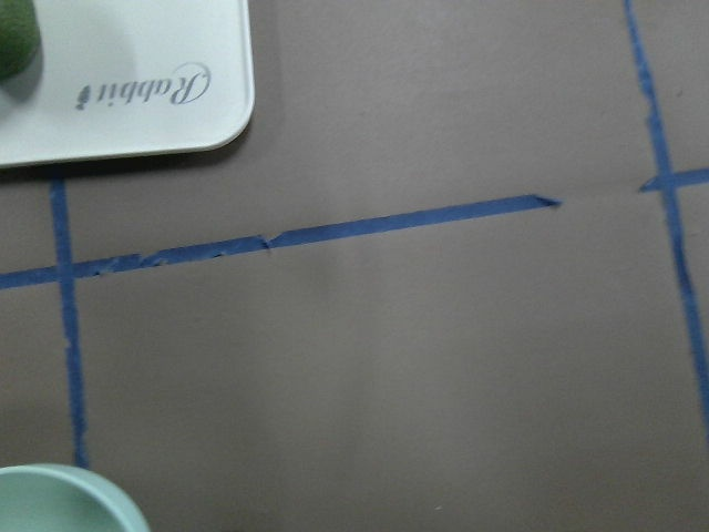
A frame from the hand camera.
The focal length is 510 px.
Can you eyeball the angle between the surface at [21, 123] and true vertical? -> 87°
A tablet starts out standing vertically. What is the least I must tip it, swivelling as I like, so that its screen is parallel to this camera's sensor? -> 85°
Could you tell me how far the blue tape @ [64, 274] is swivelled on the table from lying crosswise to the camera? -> 82°
